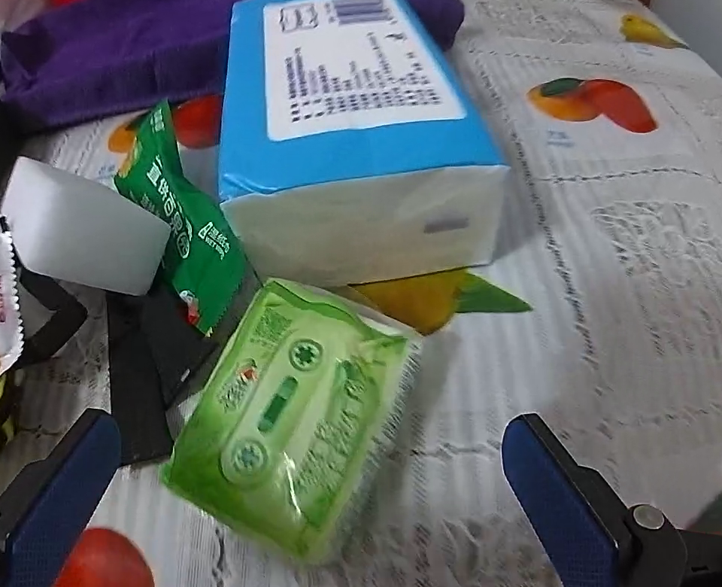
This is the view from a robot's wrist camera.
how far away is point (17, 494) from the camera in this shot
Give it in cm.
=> About 6.3 cm.
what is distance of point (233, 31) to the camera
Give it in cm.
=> About 18.6 cm.
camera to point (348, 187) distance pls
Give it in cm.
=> About 12.9 cm.
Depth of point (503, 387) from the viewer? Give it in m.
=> About 0.147 m.
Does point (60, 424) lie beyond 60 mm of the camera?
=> Yes.
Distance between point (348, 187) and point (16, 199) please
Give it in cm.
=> About 12.9 cm.
